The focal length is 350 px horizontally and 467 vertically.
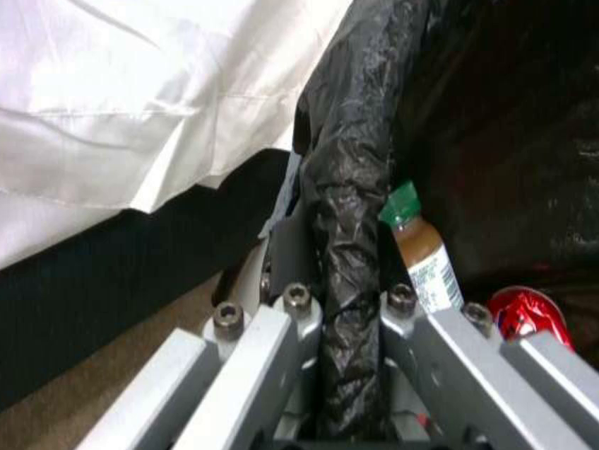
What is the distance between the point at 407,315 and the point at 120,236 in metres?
0.24

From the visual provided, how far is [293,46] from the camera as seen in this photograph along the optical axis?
265mm

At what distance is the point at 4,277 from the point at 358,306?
24.5cm

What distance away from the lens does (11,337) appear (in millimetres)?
248

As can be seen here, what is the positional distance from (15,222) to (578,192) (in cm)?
32.2

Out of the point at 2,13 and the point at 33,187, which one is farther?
the point at 33,187

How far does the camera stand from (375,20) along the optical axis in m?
0.11

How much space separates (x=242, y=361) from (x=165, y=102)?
0.533 ft

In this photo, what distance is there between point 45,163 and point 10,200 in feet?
0.10

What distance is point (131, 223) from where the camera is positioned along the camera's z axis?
0.867 feet

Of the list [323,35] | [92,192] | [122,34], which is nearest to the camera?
[122,34]

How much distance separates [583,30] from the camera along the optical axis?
0.494 feet

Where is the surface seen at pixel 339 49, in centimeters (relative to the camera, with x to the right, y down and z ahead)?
(1.3, -4.4, 11.6)

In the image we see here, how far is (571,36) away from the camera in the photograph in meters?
0.15

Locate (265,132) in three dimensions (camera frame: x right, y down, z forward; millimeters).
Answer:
(-29, -59, 295)

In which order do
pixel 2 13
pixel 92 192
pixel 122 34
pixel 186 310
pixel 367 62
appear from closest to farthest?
pixel 367 62 → pixel 2 13 → pixel 122 34 → pixel 92 192 → pixel 186 310

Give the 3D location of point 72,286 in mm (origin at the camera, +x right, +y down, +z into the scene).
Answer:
(-173, 35, 259)

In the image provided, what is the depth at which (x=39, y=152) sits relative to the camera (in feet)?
0.56

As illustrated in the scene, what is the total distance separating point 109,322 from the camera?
0.30 meters

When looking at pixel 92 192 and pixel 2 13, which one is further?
pixel 92 192

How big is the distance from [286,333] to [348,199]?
3.5 centimetres

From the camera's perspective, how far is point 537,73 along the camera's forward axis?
17.0 cm

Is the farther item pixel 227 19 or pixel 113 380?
pixel 113 380
